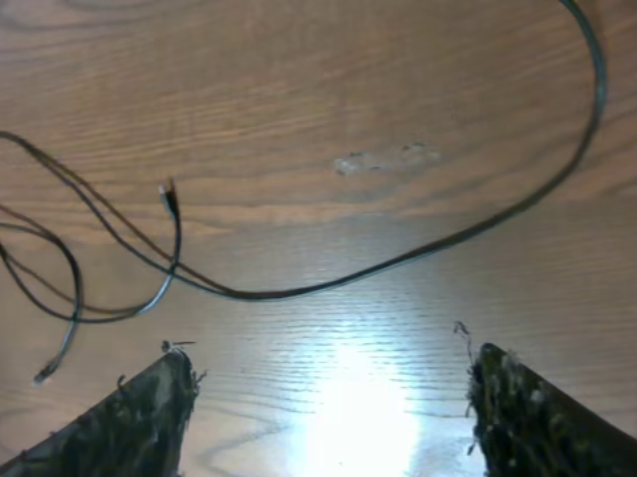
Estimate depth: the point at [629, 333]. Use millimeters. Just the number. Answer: 297
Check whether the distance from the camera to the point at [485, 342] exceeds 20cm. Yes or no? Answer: Yes.
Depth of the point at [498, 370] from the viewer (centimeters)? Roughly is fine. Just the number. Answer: 8
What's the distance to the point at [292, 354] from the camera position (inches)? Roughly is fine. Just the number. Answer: 15
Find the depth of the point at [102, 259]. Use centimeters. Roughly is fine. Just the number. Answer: 43
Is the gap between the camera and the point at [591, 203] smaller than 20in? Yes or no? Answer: Yes.
